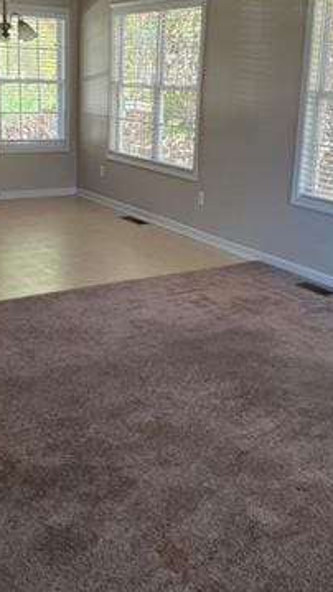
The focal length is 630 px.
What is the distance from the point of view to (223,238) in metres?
5.43

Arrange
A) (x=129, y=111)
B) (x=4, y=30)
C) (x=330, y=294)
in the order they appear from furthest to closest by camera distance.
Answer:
1. (x=129, y=111)
2. (x=4, y=30)
3. (x=330, y=294)

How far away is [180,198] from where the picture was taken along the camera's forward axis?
585 centimetres

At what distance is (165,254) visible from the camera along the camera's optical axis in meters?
5.15

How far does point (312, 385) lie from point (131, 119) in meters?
4.18

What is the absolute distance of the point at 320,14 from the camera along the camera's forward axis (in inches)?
163

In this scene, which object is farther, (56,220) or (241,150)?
(56,220)

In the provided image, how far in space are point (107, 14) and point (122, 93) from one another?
89 cm

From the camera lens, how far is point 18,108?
22.7ft

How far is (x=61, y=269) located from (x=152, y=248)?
98cm

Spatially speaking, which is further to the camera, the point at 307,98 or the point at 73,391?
the point at 307,98

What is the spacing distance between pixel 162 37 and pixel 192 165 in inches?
50.8

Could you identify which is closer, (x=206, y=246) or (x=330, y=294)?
(x=330, y=294)

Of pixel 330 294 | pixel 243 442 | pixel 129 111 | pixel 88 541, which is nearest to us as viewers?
pixel 88 541

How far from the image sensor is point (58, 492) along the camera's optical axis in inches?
87.7

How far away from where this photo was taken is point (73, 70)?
7.11m

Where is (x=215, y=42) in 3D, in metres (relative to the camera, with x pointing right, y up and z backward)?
(0.41, 2.14, -5.09)

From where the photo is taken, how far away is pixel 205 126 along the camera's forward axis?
5.37 meters

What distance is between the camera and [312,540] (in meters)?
2.07

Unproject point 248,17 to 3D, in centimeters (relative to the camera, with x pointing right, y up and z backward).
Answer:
(64, 219, -473)

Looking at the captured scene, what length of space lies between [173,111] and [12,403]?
3.78 m

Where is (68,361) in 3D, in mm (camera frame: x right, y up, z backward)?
(-485, -319, -3159)

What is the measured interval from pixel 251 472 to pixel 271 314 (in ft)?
5.52
